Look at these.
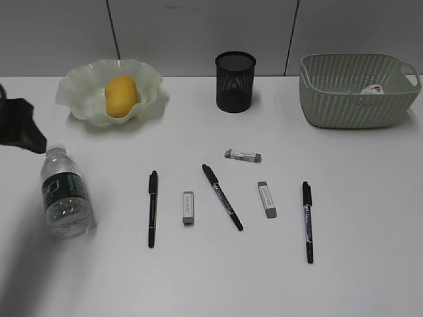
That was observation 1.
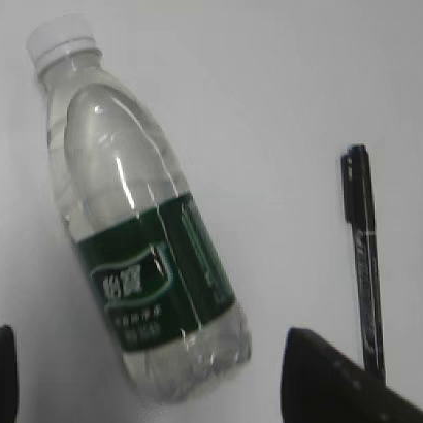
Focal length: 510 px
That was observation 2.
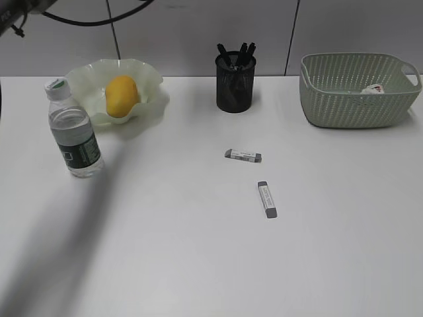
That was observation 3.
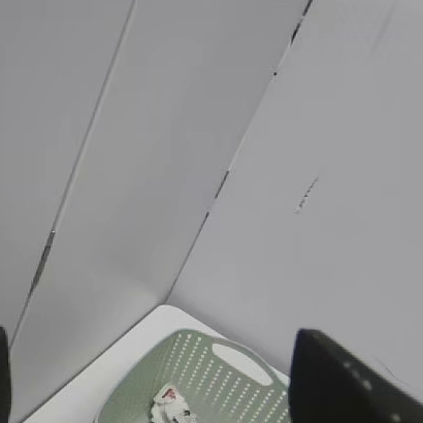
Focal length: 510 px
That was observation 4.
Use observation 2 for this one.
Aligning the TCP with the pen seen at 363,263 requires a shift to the right.
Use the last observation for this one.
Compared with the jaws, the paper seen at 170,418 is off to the right.
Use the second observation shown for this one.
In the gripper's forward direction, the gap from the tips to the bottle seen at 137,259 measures 9.4 cm.
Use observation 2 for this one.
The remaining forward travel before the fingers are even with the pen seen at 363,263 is 16.0 cm.
